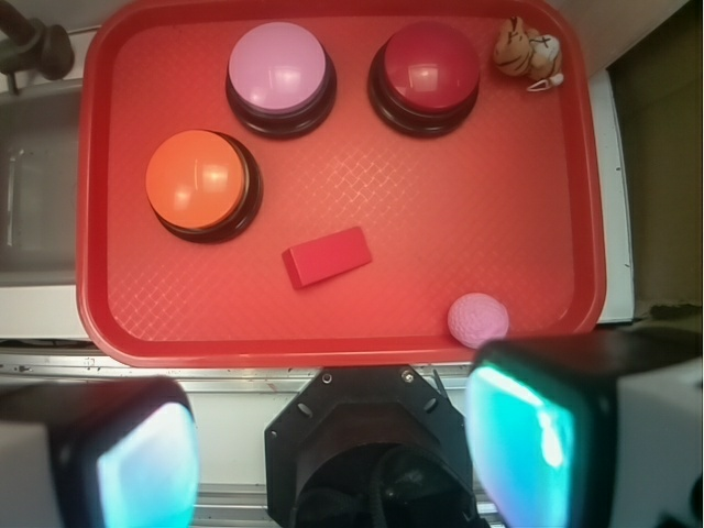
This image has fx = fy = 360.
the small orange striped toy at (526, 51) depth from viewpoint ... 10.8 in
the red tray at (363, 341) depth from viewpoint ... 11.5 in
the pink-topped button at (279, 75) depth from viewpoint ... 10.6 in
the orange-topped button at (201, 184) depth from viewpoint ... 10.3 in
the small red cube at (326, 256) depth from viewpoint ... 11.5 in
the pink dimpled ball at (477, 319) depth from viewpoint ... 10.7 in
